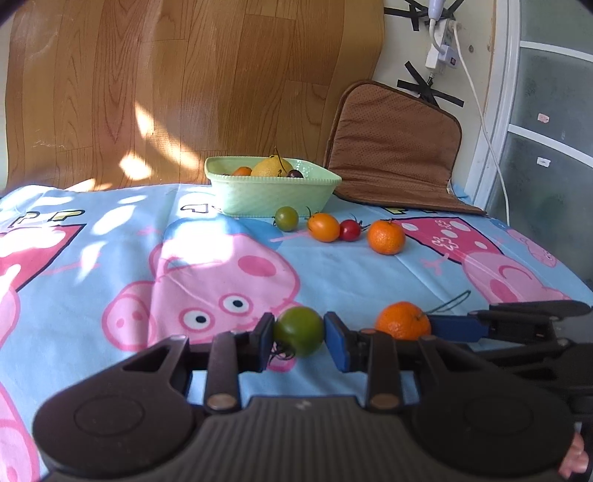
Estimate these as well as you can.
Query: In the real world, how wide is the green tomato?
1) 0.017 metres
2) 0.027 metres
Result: 2
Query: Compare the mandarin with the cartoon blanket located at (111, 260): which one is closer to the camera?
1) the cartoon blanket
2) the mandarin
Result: 2
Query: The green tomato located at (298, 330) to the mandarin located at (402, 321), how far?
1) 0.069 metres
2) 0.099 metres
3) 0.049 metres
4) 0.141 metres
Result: 1
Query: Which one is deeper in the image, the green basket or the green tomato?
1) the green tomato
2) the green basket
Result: 2
